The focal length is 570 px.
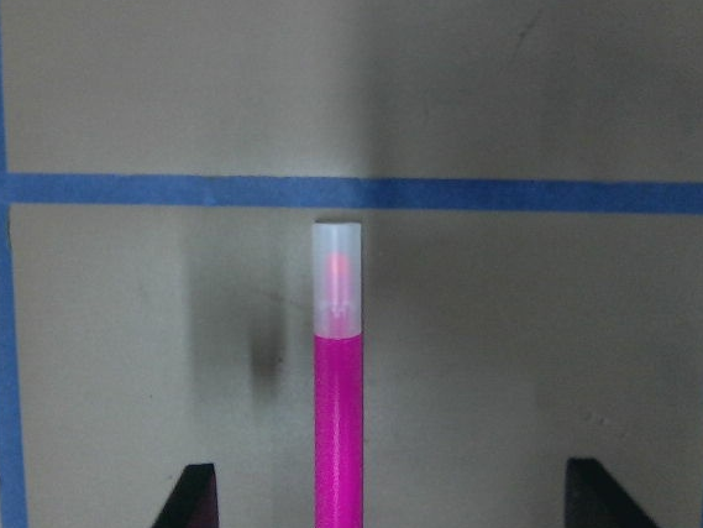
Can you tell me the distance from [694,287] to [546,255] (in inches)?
1.93

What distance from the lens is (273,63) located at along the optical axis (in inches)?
7.05

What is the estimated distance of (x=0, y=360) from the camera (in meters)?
0.193

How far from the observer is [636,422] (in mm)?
191

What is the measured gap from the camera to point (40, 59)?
0.180 metres

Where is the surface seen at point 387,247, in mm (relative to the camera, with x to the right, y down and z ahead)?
(12, -5, 186)

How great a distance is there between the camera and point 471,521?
0.197 metres

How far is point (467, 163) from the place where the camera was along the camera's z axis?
182 mm

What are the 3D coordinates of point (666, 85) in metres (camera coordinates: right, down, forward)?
(0.097, -0.055, 0.178)

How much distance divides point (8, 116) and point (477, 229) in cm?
15.5

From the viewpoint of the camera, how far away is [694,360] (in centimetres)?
18.9

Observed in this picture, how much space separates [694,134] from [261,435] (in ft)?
0.559

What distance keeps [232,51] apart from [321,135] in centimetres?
3.8

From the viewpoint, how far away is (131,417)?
0.195 meters

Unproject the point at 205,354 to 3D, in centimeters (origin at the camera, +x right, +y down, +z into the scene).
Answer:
(-4.9, 3.0, 19.2)

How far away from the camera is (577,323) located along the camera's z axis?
0.188 meters

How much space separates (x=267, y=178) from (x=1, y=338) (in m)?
0.106

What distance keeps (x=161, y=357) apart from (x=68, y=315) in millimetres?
34
